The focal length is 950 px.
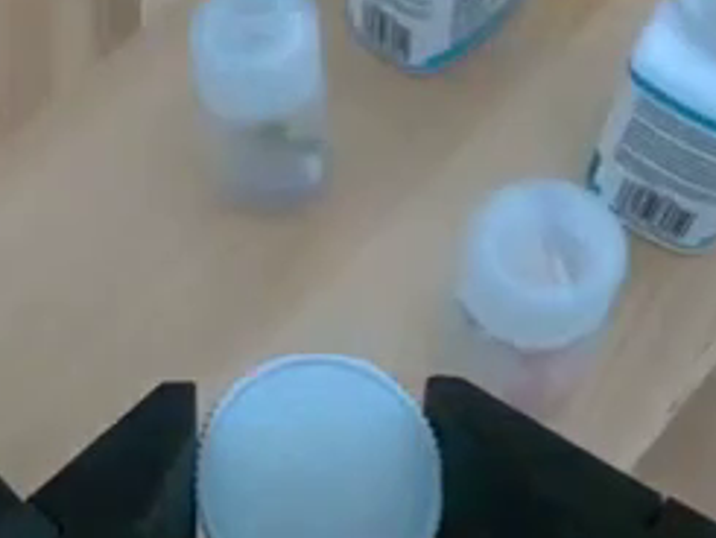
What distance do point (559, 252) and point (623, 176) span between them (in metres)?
0.07

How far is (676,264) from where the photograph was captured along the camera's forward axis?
0.841ft

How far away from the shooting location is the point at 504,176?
0.27 m

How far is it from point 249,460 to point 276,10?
0.496ft

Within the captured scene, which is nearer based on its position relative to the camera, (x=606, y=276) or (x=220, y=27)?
(x=606, y=276)

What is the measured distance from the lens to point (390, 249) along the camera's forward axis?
25.9 cm

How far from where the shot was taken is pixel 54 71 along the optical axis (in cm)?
47.2

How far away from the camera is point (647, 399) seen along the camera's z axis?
0.788ft

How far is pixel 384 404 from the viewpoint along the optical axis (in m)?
0.09

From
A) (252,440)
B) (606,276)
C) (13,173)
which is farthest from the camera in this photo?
(13,173)

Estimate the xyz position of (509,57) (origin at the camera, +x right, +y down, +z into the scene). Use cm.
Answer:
(4.3, -6.3, 28.8)

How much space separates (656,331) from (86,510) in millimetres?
201

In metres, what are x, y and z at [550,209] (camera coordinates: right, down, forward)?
(0.037, -0.012, 0.195)

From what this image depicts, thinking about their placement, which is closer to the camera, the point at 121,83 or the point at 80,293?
the point at 80,293

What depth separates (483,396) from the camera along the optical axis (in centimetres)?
10.3

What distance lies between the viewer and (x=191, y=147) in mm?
275

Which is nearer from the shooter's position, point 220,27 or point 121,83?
point 220,27

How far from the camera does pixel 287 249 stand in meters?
0.26

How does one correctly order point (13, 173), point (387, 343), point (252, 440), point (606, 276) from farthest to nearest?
point (13, 173) > point (387, 343) > point (606, 276) > point (252, 440)

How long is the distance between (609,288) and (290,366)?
0.11 meters

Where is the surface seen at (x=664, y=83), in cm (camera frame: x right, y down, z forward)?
(6.5, -4.0, 21.6)

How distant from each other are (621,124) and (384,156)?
6.6 cm

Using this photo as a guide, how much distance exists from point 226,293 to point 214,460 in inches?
6.48
